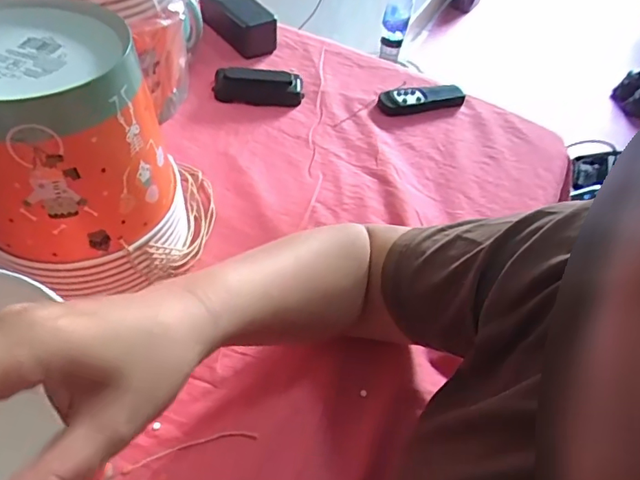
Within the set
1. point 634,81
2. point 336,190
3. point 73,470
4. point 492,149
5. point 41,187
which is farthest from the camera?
point 634,81

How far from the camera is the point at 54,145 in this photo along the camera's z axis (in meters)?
0.319

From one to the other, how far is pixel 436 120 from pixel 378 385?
37.8 cm

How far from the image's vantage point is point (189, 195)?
1.687ft

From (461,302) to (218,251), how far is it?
0.244 metres

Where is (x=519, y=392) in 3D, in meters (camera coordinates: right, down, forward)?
(0.101, 0.077, 0.263)

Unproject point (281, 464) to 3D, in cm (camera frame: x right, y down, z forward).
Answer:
(-2.7, 15.7, 36.4)

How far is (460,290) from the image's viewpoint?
0.319 m

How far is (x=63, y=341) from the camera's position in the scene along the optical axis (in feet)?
0.606

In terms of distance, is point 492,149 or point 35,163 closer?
point 35,163

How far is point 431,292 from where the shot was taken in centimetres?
32.9

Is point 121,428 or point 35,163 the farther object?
point 35,163

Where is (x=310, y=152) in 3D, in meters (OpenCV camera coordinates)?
(-0.011, -0.098, 0.580)

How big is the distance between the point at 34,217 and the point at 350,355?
0.822ft

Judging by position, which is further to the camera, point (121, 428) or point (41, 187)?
point (41, 187)

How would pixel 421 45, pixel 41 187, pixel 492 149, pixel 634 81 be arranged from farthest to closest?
pixel 421 45, pixel 634 81, pixel 492 149, pixel 41 187

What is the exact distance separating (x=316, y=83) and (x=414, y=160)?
17.5cm

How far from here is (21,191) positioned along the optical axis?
0.336 m

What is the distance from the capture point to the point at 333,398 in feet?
1.299

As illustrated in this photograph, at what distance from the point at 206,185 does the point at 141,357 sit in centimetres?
33.9

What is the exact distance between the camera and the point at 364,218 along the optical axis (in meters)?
0.510

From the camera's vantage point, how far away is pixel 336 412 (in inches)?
15.33

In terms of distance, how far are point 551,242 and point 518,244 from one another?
0.079 feet
